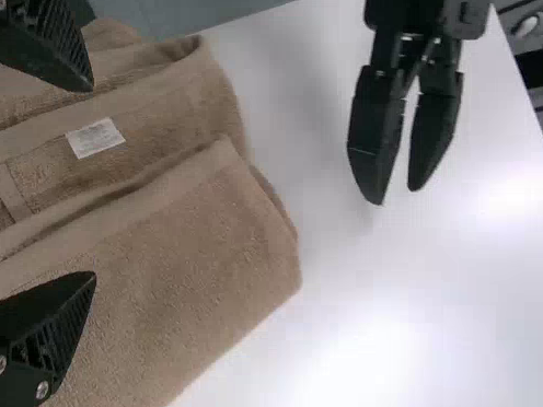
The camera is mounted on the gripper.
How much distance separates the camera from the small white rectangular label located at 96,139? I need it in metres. 0.256 metres
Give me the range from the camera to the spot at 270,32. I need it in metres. 0.361 metres
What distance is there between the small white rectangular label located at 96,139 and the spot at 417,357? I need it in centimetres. 34.6 centimetres
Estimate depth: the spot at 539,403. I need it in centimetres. 52.0 centimetres
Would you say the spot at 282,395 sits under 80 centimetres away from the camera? yes
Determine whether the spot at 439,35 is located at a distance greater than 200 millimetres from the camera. yes
